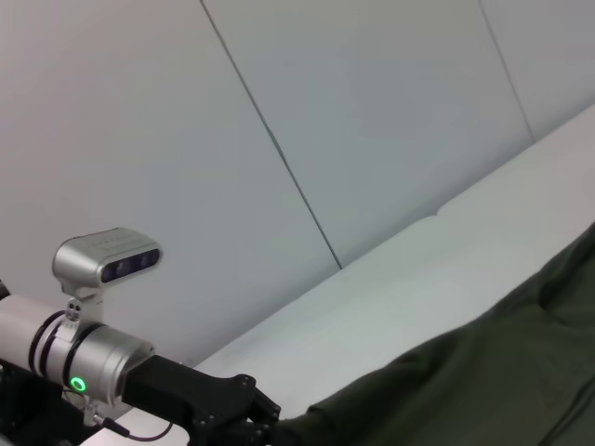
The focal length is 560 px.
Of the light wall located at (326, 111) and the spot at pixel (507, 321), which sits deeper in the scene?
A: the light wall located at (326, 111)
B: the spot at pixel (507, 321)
A: the light wall located at (326, 111)
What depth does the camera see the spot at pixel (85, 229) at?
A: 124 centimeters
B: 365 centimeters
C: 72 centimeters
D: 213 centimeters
C: 72 centimeters
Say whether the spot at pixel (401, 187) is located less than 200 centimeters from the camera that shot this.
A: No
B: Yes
B: Yes
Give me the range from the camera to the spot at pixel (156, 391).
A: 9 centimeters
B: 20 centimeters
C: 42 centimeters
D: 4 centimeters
C: 42 centimeters
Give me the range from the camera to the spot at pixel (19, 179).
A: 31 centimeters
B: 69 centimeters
B: 69 centimeters
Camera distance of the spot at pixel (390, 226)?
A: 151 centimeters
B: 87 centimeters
B: 87 centimeters
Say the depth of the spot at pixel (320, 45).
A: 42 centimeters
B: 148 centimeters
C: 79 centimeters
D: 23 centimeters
C: 79 centimeters
